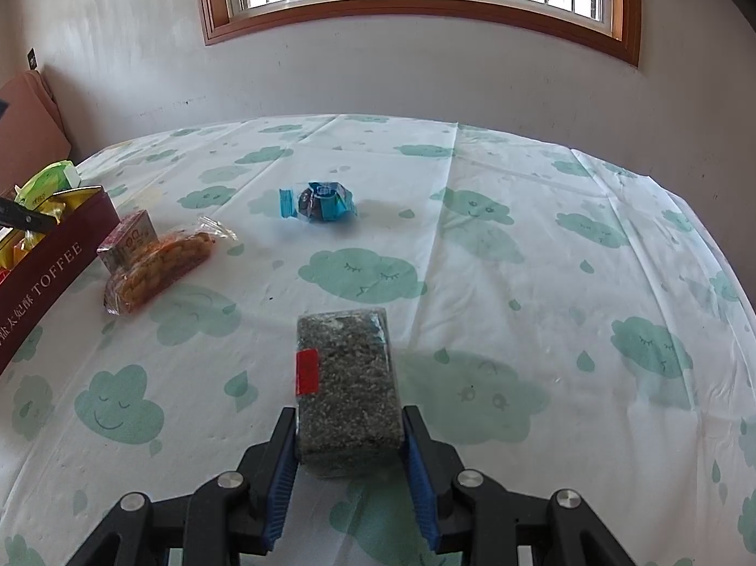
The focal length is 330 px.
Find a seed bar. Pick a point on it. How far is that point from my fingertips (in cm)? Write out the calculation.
Where the fingertips would meet: pixel (349, 420), depth ~ 12.9 cm
Seed bar: pixel (345, 387), depth ~ 11.0 cm
Ahead = object depth - fingertip depth = 11.0 - 12.9 = -1.9 cm
Right of the fingertips ~ -0.2 cm
Down from the fingertips ~ -1.7 cm
Total distance = sqrt(ahead**2 + right**2 + down**2) = sqrt((-1.9)**2 + (-0.2)**2 + (-1.7)**2) = 2.6 cm
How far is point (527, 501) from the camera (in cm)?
6.8
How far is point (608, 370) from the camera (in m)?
0.132
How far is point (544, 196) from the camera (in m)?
0.247
